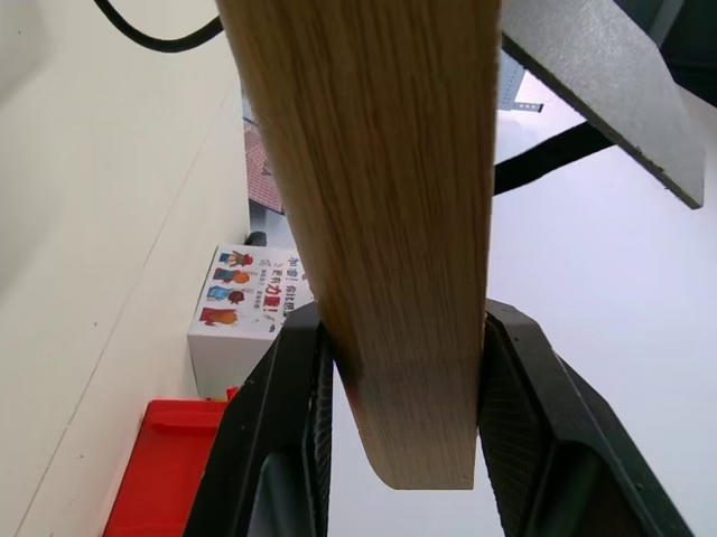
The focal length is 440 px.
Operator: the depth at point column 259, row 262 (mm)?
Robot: 644 mm
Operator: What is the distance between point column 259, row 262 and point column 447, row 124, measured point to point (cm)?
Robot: 60.7 cm
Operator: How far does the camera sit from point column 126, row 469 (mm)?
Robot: 385 mm
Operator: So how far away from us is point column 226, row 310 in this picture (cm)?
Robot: 56.6 cm
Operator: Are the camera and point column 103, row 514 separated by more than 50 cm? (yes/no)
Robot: no
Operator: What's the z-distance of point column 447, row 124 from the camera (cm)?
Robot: 5.5 cm
